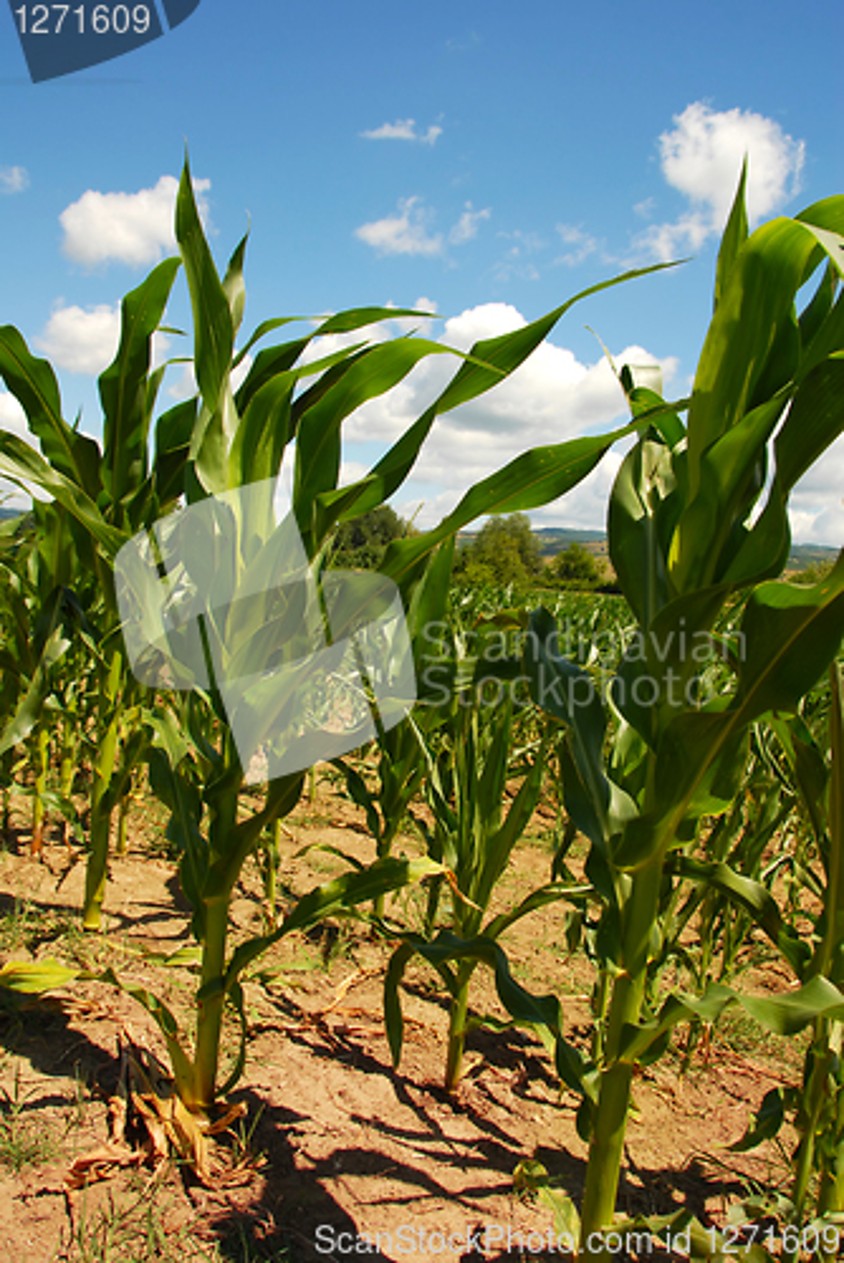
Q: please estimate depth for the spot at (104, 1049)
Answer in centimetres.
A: That's 200.5 centimetres.
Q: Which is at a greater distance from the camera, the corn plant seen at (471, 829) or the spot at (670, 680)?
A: The corn plant seen at (471, 829), it's more distant.
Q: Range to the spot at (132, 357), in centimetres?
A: Looks like 229.5 centimetres.
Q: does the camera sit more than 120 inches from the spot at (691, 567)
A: no
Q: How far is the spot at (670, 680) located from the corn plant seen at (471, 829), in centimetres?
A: Estimated: 78.7 centimetres.
